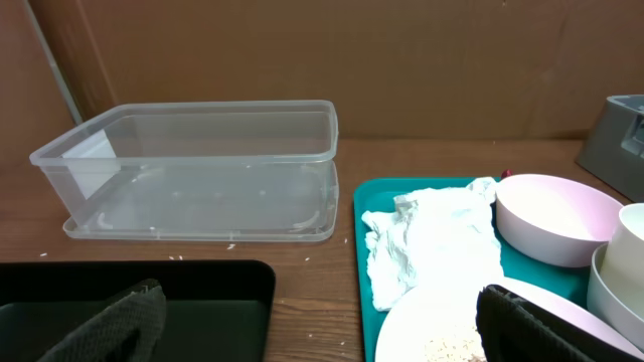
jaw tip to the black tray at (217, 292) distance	22.8 cm
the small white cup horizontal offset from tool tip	22.3 cm right
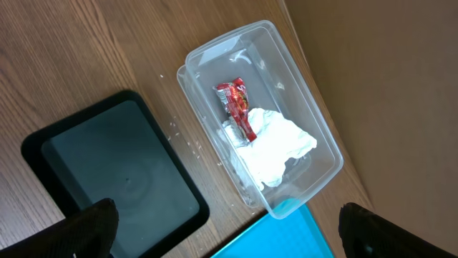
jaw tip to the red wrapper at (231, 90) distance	38.8 cm
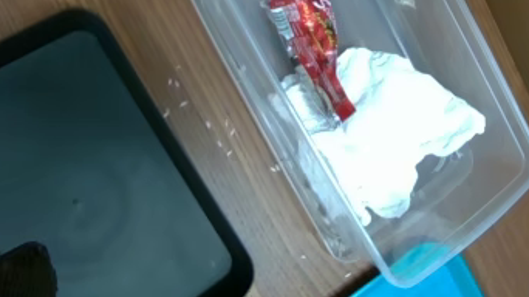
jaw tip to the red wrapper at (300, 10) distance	38.8 cm
